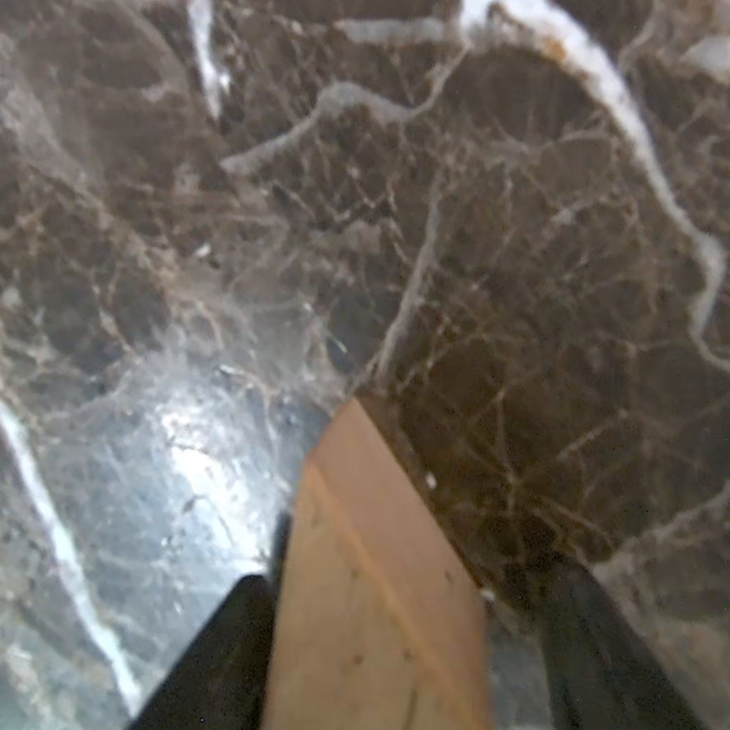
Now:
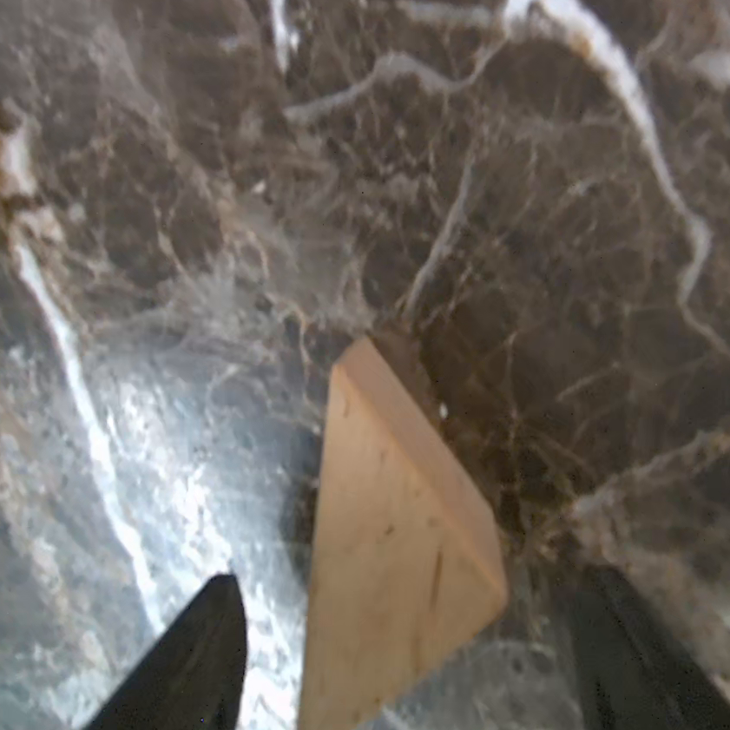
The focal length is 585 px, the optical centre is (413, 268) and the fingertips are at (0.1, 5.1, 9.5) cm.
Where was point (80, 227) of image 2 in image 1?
[16, 313]
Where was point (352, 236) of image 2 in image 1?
[311, 295]
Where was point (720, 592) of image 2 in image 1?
out of view
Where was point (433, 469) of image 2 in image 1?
[408, 579]
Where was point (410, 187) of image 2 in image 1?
[370, 233]
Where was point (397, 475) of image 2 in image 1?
[368, 592]
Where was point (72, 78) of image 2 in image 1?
out of view
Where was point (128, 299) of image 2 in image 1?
[76, 387]
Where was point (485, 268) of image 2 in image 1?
[464, 317]
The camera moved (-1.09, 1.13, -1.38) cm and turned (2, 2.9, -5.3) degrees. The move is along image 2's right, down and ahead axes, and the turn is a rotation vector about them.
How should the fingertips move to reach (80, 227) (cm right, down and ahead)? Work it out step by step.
Same point in image 1: (16, 313)
Lens distortion: small
Without the rotation = (16, 313) rotated by (-2, -2.9, 5.3) degrees = (-33, 296)
Parallax in x = -33 − 80 = -113 px
Pixels from centre = -33 − 413 = -446 px
Depth = (focal length × move right − pixels from centre × move ahead) ÷ parallax = (585 × (-1.09) − (-446) × (-1.38)) ÷ (-113) = (-637.65 − 615.48) ÷ (-113) = -1253.13 ÷ (-113) = 11.1 cm
Right of the camera = (x − centre x) × depth ÷ focal length = (80 − 413) × 11.1 ÷ 585 = -6.3 cm
Down from the camera = (y − centre y) × depth ÷ focal length = (227 − 268) × 11.1 ÷ 585 = -0.8 cm
Offset = (right, down, depth) − fingertips = (-6.3, -0.8, 11.1) − (0.1, 5.1, 9.5) = (-6.4, -5.9, 1.6) cm
Between the fingers? no
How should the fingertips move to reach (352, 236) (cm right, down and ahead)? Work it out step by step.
Same point in image 1: (311, 295)
Lens distortion: small
Without the rotation = (311, 295) rotated by (-2, -2.9, 5.3) degrees = (277, 305)
Parallax in x = 277 − 352 = -75 px
Pixels from centre = 277 − 413 = -136 px
Depth = (focal length × move right − pixels from centre × move ahead) ÷ parallax = (585 × (-1.09) − (-136) × (-1.38)) ÷ (-75) = (-637.65 − 187.68) ÷ (-75) = -825.33 ÷ (-75) = 11.0 cm
Right of the camera = (x − centre x) × depth ÷ focal length = (352 − 413) × 11.0 ÷ 585 = -1.1 cm
Down from the camera = (y − centre y) × depth ÷ focal length = (236 − 268) × 11.0 ÷ 585 = -0.6 cm
Offset = (right, down, depth) − fingertips = (-1.1, -0.6, 11.0) − (0.1, 5.1, 9.5) = (-1.2, -5.7, 1.5) cm
Between the fingers? no
